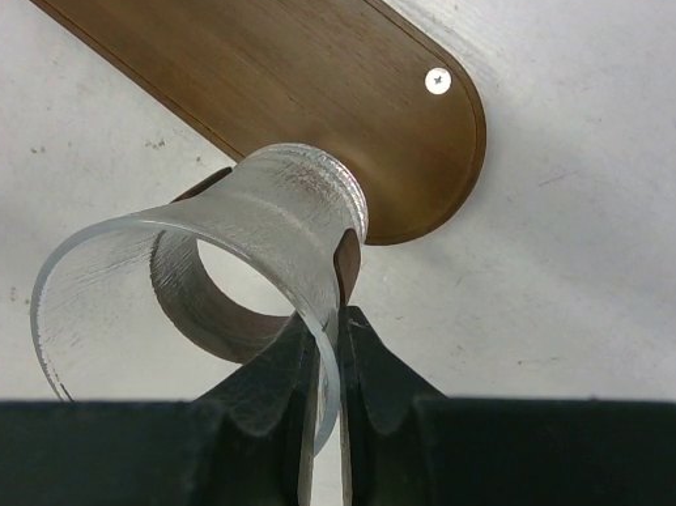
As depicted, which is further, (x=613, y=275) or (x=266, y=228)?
(x=613, y=275)

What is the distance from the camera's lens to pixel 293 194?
0.520 ft

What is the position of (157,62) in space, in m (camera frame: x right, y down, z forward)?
(-0.089, -0.094, 0.252)

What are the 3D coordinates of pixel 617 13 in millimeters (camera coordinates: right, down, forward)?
(127, -109, 231)

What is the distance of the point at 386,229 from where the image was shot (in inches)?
9.92

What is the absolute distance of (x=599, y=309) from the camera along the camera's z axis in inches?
10.58

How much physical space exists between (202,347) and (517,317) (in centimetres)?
17.6

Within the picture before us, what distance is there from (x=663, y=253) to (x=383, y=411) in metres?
0.24

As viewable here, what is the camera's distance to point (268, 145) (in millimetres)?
243

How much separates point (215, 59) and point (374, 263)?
13.3 cm

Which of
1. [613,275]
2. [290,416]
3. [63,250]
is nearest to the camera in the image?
[290,416]

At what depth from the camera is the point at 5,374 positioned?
0.36m

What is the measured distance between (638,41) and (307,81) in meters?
0.15

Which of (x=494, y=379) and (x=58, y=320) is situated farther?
(x=494, y=379)

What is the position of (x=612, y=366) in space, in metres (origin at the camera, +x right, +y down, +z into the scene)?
(0.148, 0.061, 0.276)

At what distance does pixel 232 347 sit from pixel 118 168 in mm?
172

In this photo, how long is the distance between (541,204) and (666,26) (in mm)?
94

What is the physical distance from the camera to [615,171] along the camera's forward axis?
0.818ft

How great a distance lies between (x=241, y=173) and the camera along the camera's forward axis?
0.554 feet

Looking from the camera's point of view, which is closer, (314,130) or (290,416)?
(290,416)

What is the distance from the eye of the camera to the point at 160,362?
0.543 ft

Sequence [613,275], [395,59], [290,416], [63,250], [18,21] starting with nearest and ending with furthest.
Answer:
[290,416], [63,250], [395,59], [613,275], [18,21]

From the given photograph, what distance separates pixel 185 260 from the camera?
17.7 cm
